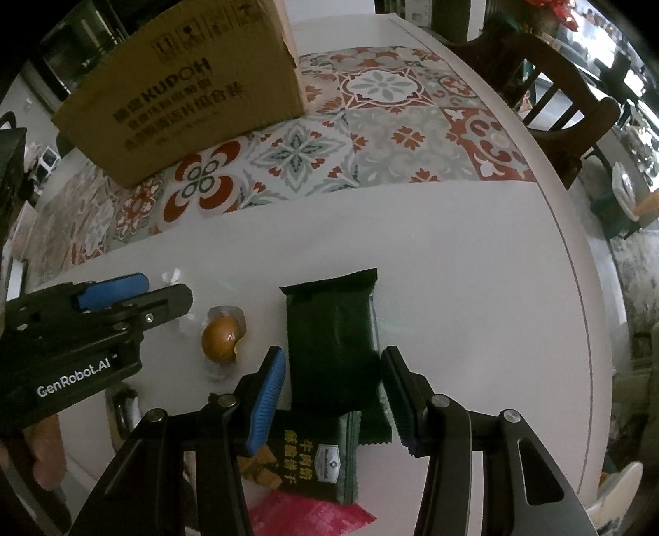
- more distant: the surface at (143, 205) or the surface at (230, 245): The surface at (143, 205).
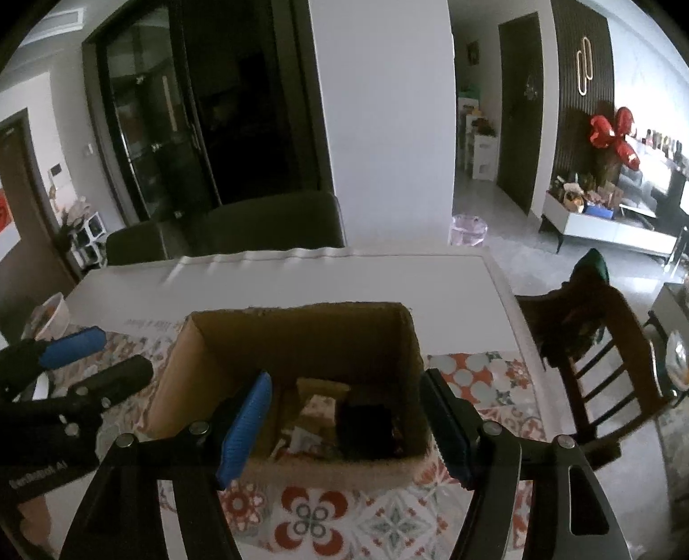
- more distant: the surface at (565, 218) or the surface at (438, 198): The surface at (565, 218).
